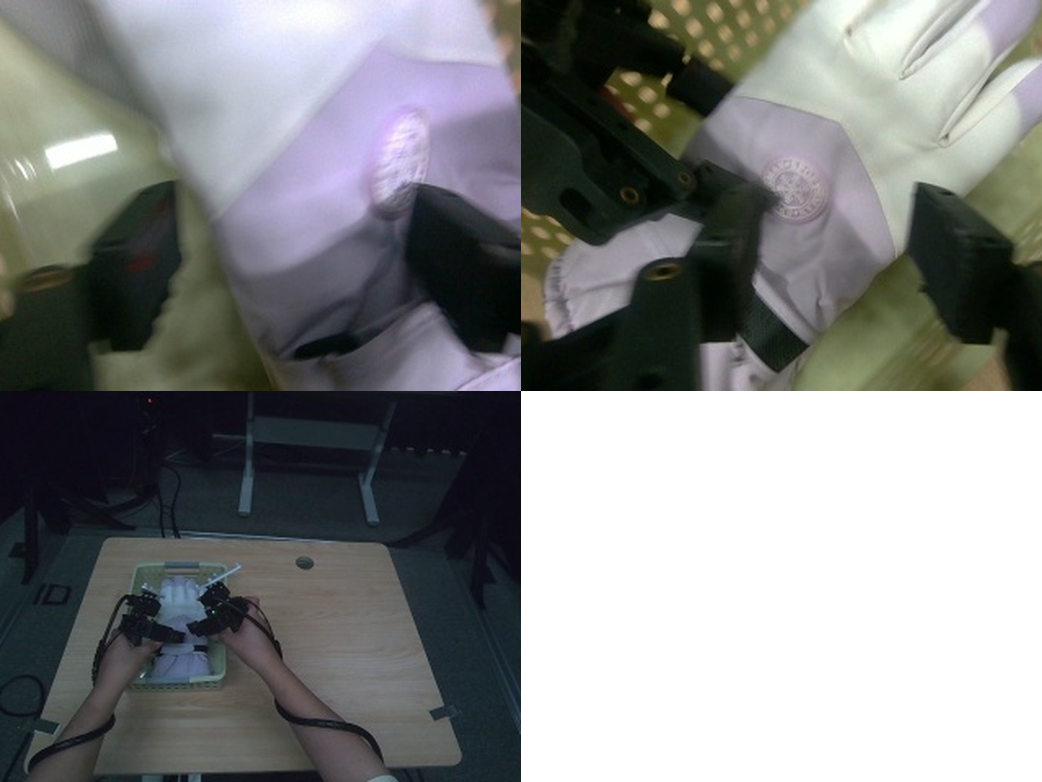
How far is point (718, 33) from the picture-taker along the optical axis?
221mm

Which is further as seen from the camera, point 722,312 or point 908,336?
point 908,336

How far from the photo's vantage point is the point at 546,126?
88 millimetres

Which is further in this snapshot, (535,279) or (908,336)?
(535,279)

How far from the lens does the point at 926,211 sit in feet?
0.283

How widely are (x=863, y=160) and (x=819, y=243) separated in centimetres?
3.4

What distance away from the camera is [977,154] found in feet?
0.405

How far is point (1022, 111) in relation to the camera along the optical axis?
125 mm

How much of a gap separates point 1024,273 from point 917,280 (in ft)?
0.385

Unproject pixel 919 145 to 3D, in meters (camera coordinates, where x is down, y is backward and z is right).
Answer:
(-0.018, -0.124, 0.049)

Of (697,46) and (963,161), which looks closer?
(963,161)

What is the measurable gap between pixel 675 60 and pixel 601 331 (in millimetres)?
126

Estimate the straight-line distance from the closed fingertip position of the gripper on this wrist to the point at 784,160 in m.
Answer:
0.033

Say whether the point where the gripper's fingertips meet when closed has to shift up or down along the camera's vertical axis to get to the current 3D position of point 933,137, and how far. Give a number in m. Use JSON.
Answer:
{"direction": "up", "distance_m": 0.027}

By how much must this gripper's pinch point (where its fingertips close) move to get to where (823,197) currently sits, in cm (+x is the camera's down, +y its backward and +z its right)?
(-0.6, -1.9, 0.1)

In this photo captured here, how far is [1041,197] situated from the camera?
179 millimetres

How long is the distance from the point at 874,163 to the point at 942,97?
35mm

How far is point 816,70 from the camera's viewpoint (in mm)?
141

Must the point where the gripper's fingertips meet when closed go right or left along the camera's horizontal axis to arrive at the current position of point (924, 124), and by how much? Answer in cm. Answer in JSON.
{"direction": "right", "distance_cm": 3.7}

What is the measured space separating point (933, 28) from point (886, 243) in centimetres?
8.6

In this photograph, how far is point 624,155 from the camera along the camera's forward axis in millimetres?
106

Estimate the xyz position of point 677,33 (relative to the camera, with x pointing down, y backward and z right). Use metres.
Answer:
(-0.095, -0.209, -0.060)

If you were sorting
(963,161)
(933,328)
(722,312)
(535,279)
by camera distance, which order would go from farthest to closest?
(535,279) → (933,328) → (963,161) → (722,312)

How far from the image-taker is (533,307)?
20.8 centimetres

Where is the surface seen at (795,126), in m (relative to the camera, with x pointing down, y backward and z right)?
(-0.026, -0.135, 0.006)

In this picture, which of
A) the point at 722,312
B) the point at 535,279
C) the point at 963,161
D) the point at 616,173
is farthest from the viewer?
the point at 535,279

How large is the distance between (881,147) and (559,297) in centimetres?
14.2
